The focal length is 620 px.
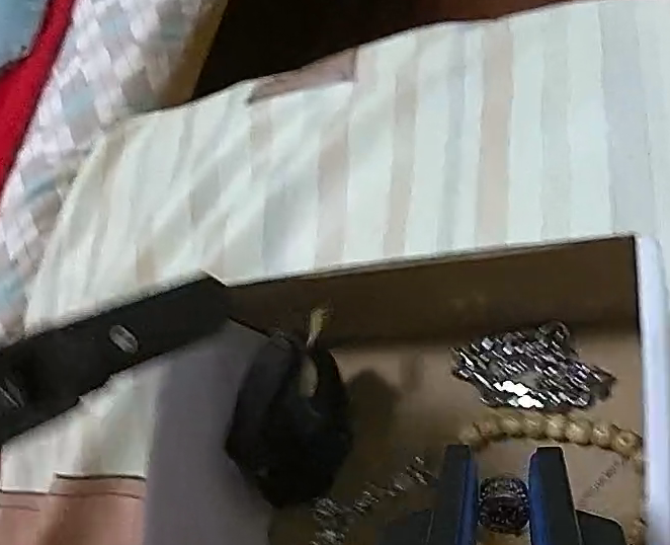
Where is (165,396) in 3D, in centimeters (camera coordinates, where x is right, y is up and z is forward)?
(-6.6, -4.5, 22.9)

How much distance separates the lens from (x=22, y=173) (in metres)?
0.505

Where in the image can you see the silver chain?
(531, 374)

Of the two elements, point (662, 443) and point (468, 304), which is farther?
point (468, 304)

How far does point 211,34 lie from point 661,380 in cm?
62.1

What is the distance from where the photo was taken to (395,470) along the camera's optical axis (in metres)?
0.239

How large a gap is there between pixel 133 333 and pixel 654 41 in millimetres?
242

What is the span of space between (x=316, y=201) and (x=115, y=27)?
385 mm

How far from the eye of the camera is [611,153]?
237 mm

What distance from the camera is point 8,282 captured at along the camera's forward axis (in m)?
0.465

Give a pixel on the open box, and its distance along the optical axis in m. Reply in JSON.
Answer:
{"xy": [658, 389], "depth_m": 0.132}

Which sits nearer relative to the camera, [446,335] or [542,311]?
[542,311]

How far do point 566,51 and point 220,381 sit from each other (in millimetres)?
214

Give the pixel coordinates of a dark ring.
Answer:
(503, 502)

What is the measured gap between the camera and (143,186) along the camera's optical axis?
0.421 meters

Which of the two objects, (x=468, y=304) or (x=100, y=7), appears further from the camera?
(x=100, y=7)

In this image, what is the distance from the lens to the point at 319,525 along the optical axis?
0.250m

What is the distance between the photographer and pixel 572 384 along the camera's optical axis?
8.21 inches

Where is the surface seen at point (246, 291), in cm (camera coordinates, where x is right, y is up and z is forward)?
(-3.3, -0.7, 23.0)

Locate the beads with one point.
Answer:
(557,432)

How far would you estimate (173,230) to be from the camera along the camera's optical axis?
369mm
